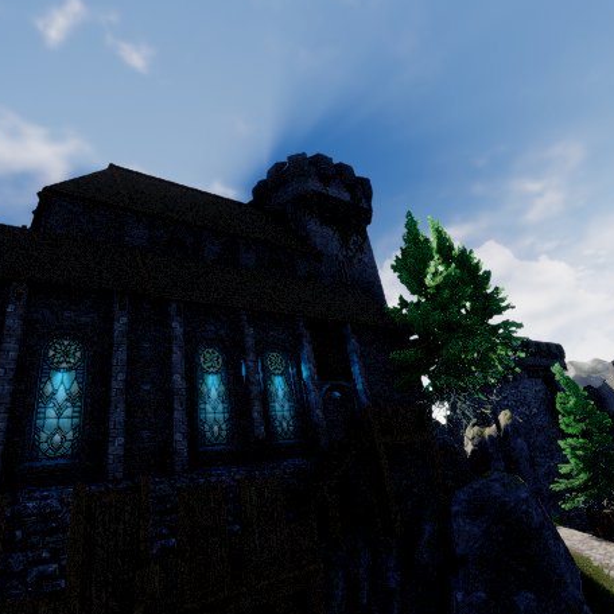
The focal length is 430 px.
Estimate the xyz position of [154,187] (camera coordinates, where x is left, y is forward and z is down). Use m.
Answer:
(8.85, 24.45, -6.96)

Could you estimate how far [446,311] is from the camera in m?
20.0

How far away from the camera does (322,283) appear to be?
26941 millimetres

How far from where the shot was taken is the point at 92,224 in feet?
62.9

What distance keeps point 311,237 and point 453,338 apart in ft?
39.8

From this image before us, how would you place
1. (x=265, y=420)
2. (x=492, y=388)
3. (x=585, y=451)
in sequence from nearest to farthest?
1. (x=265, y=420)
2. (x=585, y=451)
3. (x=492, y=388)

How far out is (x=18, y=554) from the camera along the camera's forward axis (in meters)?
10.8

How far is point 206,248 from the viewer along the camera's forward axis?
22279mm

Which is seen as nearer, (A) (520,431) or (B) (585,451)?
(A) (520,431)

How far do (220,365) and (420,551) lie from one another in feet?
32.6

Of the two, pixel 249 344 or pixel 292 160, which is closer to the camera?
pixel 249 344

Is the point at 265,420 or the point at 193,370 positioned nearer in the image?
the point at 193,370

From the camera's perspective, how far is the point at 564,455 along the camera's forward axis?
136ft

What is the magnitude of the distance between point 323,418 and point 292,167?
60.1 ft

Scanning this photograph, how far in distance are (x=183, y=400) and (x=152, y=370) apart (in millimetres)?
1512

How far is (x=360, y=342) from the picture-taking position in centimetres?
2224

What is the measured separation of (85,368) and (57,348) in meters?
1.06

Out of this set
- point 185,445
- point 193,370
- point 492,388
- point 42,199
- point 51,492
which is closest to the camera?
point 51,492

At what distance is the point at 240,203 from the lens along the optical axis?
29532 millimetres

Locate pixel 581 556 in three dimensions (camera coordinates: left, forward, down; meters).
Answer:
(-13.91, 23.11, 12.54)

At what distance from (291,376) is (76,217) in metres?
11.8

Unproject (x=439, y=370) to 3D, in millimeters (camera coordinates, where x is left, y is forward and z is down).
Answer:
(-6146, 20276, 2878)

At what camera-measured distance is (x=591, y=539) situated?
25693 mm
